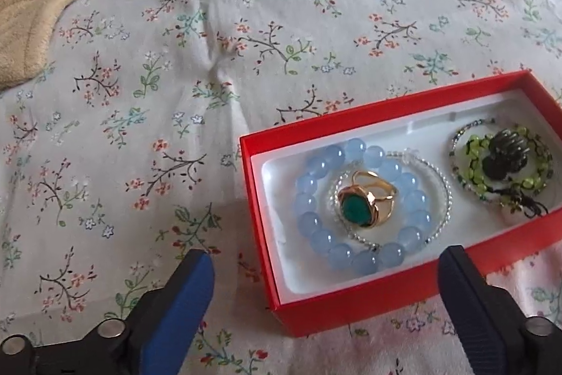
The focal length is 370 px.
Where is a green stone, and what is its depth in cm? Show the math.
Position in the image: (354, 207)
Edges: (350, 194), (360, 225)
Span in pixels = √((360 - 350)² + (225 - 194)²) = 33 px
Real span ≈ 1.5 cm
Depth = focal length · real span / span in pixels = 370 · 1.5 / 33 = 16.8 cm
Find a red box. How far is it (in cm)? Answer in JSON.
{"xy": [321, 311], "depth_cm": 14.2}
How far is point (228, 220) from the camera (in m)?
0.214
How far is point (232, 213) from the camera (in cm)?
21.7
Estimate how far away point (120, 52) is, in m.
0.299
